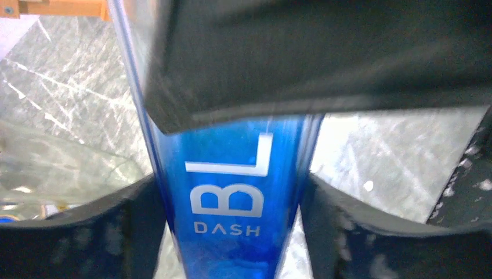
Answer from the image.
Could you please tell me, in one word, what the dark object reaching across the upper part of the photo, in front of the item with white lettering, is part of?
Gripper
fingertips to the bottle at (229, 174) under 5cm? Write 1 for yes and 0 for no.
0
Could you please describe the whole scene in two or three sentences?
A blue object with white lettering stands out in the middle of the view, with dark gripper parts in front of it and to its sides. Behind it is a grey surface with a marble-like pattern. A clear plastic item is on the left, something orange is at the top left, and a dark object is at the right edge.
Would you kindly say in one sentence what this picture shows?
A close-up view shows dark gripper parts around a blue object with white lettering, above a grey, marble-patterned surface.
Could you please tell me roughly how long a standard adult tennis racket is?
A standard adult tennis racket is about 27 inches (roughly 69 centimetres) long.
